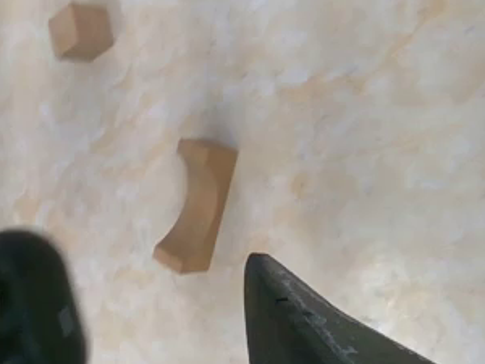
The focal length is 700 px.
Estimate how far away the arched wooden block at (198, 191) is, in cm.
40.4
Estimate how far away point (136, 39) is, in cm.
46.7
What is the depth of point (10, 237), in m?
0.22
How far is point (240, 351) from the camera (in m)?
0.40
